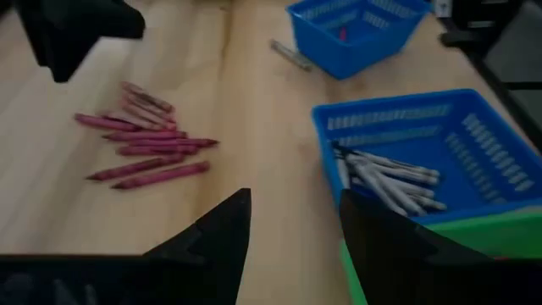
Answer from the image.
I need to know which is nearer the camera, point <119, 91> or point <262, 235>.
point <262, 235>
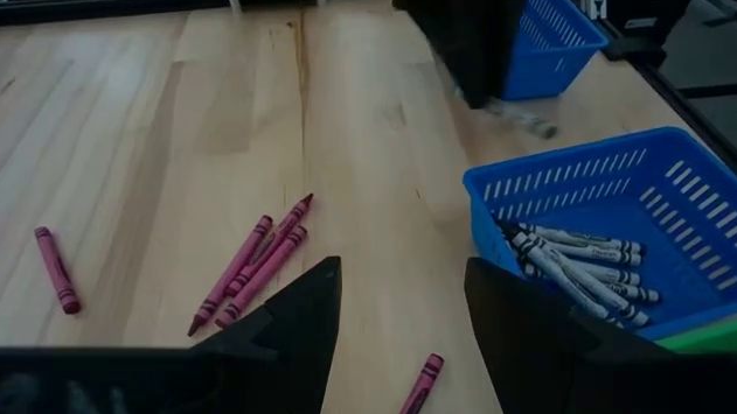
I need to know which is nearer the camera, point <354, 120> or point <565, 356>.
point <565, 356>
